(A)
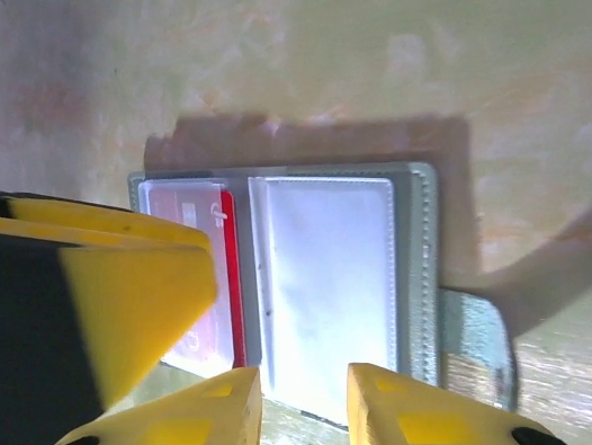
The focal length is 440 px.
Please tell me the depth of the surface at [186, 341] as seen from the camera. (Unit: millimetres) 218
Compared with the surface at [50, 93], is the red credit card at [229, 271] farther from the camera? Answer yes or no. No.
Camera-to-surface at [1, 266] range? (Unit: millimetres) 82
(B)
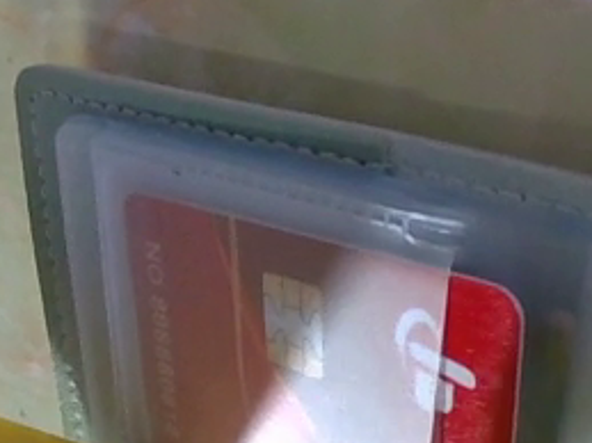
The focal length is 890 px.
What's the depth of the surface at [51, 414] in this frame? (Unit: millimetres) 158
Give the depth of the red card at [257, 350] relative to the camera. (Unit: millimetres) 104
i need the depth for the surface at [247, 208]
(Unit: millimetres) 101
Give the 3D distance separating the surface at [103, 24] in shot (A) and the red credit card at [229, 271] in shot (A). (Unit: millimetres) 151
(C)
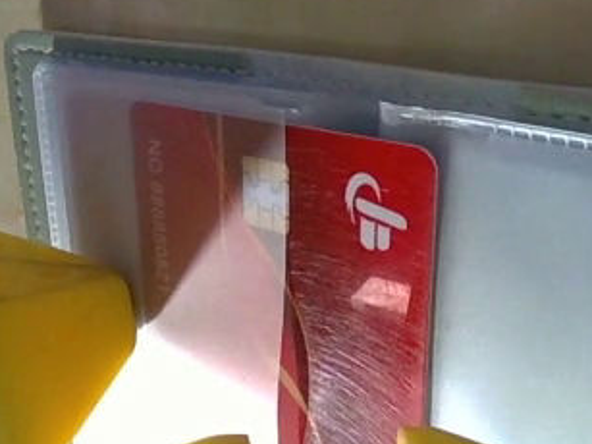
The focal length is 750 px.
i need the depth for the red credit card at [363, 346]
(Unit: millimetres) 109
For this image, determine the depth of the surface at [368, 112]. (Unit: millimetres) 98
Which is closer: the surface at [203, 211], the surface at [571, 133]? surface at [571, 133]
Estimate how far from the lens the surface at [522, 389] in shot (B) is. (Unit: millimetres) 85
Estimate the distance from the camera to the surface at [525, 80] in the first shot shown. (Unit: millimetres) 120
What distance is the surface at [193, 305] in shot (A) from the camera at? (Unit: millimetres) 108
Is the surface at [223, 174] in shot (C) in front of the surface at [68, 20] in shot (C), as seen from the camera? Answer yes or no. Yes.
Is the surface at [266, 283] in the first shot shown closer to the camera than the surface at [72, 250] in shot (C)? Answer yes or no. No.
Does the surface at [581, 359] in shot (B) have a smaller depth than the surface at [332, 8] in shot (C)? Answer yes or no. Yes.
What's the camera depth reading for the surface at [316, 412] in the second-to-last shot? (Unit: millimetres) 100
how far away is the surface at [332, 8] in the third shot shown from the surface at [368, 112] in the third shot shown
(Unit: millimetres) 18
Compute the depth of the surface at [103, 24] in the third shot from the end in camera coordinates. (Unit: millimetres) 229
